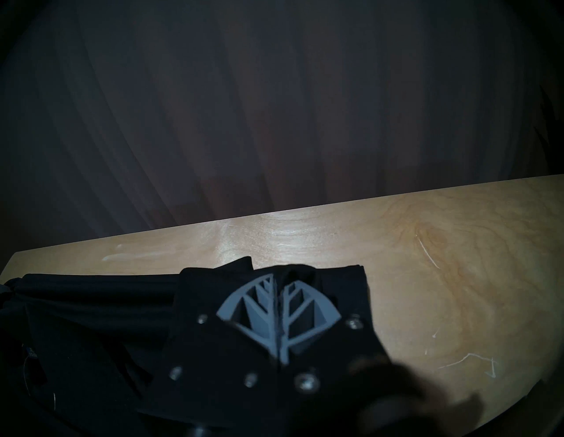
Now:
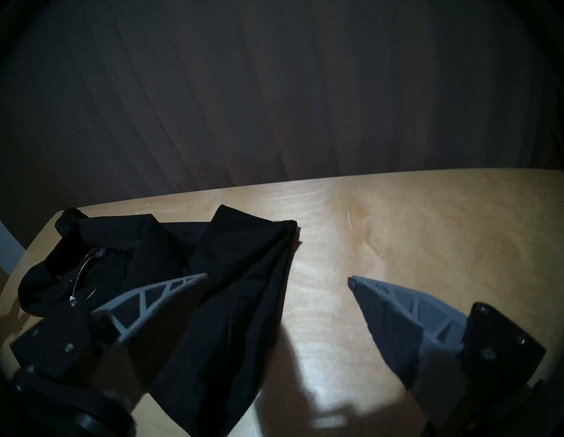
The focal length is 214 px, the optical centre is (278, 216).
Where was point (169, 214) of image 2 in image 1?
[151, 261]
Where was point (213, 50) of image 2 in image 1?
[189, 64]
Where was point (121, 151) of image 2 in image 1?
[84, 180]
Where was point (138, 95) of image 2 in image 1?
[103, 115]
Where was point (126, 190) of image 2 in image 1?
[89, 223]
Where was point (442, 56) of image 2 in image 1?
[430, 68]
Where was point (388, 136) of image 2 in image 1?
[377, 152]
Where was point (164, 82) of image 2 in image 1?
[132, 100]
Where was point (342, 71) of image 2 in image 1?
[330, 86]
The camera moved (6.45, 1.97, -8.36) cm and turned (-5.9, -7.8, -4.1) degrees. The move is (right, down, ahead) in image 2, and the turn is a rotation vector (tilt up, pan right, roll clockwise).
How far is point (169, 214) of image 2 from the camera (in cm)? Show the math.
Match in image 1: (151, 261)
Lens distortion: too large to triangulate
Estimated depth ≈ 34.1 cm
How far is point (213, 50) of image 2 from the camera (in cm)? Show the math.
Match in image 1: (189, 64)
Lens distortion: too large to triangulate
Estimated depth ≈ 66.4 cm
